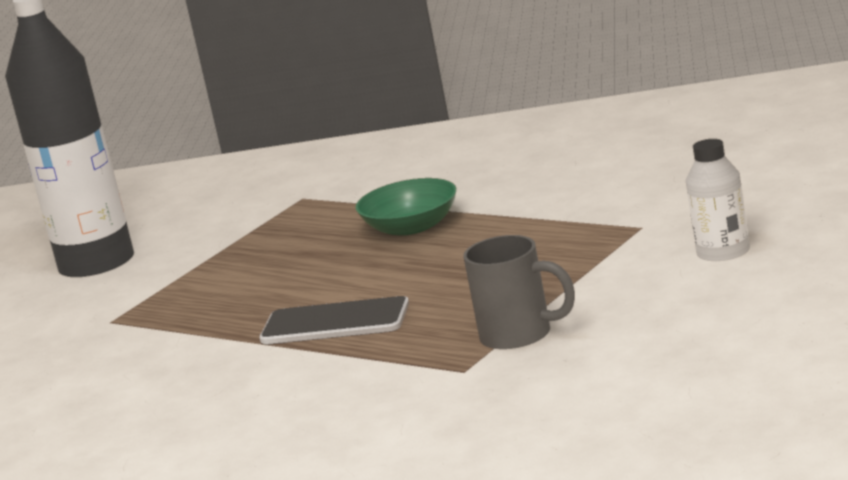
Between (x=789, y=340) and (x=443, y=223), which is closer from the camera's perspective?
(x=789, y=340)

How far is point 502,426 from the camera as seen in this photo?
1860 millimetres

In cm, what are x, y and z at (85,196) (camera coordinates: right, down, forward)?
(-37.0, -4.8, 234.5)

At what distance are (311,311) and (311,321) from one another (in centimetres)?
2.5

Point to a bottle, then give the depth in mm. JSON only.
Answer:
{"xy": [66, 147], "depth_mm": 2321}

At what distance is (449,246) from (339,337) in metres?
0.216

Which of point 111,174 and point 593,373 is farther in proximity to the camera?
point 111,174

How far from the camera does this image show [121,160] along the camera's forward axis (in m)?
5.037

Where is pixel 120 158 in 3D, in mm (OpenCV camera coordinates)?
(-715, -192, 5052)

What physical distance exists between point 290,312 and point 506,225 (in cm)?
27.2

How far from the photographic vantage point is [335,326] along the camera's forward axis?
6.897ft

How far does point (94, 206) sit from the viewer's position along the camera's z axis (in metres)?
2.353

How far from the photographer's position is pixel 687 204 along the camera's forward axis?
88.46 inches

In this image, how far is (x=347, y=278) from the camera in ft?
7.321

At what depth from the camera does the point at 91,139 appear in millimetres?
2336

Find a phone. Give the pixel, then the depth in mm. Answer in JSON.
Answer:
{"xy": [335, 320], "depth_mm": 2116}

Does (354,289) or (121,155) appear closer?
(354,289)

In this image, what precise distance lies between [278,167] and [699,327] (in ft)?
2.553

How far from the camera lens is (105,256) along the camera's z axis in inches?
93.46
